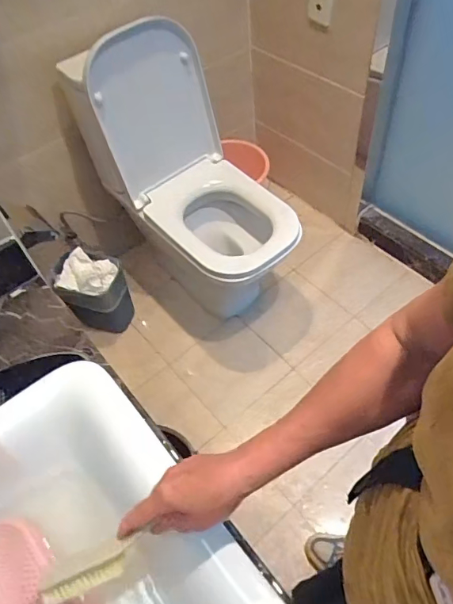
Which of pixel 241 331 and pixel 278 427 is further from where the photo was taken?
pixel 241 331

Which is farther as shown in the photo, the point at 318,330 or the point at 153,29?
the point at 318,330

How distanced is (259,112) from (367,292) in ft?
2.088

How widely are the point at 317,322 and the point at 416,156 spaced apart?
0.546m

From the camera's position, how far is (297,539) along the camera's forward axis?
1.088 meters

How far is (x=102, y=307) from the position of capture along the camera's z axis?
4.338 ft

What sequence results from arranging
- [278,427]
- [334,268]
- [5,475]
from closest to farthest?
[278,427] → [5,475] → [334,268]

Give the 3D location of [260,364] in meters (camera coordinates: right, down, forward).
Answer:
(0.102, 0.184, 1.350)

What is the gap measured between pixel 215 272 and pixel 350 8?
2.068 feet

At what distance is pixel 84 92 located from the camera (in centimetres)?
99.5

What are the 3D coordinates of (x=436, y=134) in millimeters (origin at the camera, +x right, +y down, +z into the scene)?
(571, -455, 1236)

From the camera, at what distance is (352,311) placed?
1397 mm

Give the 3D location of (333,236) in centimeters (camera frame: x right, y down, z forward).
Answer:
(35.6, -21.7, 151.1)

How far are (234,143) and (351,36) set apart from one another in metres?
0.499

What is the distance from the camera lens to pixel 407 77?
1.092 metres

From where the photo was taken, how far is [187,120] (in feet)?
4.130

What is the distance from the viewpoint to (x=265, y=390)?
130.9 centimetres

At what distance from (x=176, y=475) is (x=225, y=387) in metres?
0.880

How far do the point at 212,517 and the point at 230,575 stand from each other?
98 millimetres

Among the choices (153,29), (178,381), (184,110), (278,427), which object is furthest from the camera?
(178,381)

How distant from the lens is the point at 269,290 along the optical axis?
1.439m

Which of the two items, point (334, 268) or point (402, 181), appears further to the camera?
point (334, 268)

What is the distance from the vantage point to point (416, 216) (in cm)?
138.8
